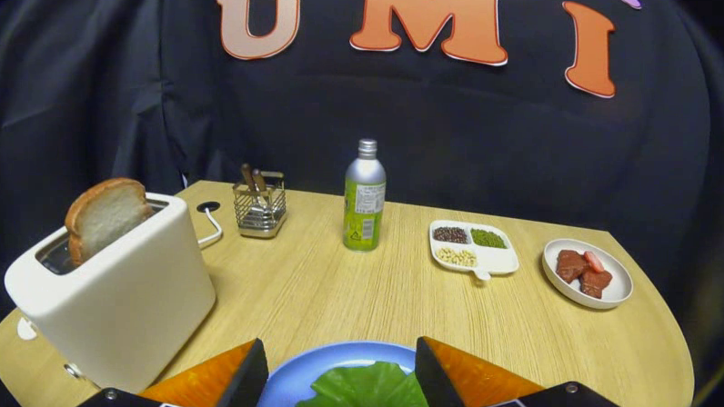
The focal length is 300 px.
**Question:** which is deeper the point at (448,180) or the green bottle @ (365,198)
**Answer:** the point at (448,180)

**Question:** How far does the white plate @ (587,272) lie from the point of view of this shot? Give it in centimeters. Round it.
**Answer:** roughly 41 cm

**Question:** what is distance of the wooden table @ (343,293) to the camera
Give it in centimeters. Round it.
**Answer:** roughly 38 cm

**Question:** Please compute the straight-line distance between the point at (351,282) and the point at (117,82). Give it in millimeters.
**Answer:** roughly 931 mm

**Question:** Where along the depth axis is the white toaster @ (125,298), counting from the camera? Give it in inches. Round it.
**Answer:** roughly 7 in

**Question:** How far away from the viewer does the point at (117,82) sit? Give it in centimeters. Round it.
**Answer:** roughly 60 cm

